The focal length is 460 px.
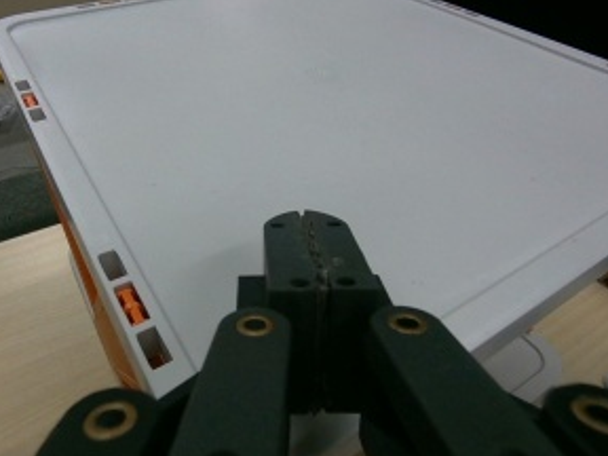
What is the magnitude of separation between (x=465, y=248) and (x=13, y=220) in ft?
4.499

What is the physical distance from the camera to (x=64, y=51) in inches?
7.79

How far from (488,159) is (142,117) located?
122 mm

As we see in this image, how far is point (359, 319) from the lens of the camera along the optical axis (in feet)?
0.254

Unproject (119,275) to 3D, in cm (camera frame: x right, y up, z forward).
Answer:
(-4.6, -1.2, 11.2)

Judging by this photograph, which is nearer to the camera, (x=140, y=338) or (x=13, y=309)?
(x=140, y=338)

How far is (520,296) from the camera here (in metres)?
0.103

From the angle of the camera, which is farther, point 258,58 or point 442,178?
point 258,58

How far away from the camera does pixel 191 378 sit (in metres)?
0.068

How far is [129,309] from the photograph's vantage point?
0.329 ft

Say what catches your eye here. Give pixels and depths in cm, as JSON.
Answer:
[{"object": "box lid", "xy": [368, 104], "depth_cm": 18.2}]

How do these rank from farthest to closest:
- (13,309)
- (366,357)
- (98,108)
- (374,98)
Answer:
(13,309) → (374,98) → (98,108) → (366,357)

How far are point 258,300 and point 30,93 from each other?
0.141 meters

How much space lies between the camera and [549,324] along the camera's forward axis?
332 millimetres

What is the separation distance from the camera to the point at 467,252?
12.5 centimetres

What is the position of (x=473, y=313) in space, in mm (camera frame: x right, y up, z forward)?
(32, -16, 91)

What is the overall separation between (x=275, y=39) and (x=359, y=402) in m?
0.192

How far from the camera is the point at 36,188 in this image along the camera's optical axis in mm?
1308
